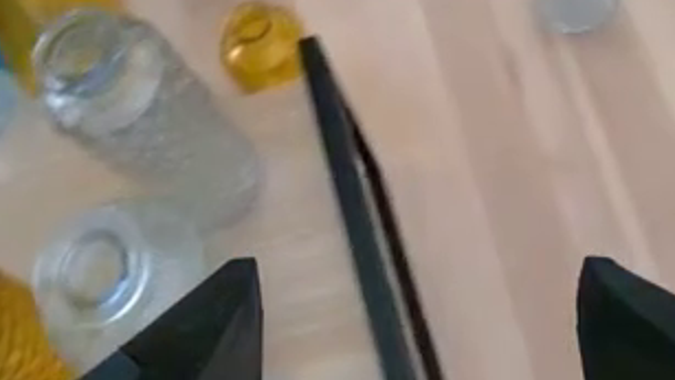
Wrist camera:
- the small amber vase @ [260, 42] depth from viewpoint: 46.5 cm
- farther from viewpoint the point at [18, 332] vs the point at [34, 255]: The point at [34, 255]
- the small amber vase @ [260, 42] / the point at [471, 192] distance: 17.6 cm
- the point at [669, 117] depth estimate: 48.4 cm
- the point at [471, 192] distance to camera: 49.8 cm
